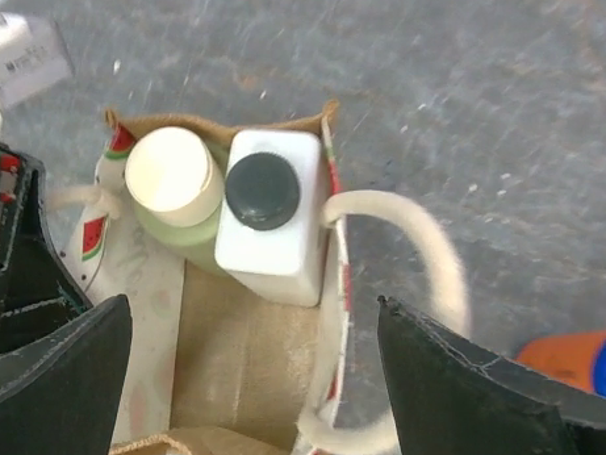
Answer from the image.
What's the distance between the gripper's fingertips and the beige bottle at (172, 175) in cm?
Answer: 14.1
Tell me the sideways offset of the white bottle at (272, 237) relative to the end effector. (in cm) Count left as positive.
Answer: -0.9
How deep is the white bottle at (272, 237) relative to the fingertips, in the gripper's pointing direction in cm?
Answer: 8.2
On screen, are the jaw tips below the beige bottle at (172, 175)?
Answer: yes
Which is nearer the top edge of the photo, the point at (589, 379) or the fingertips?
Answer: the fingertips
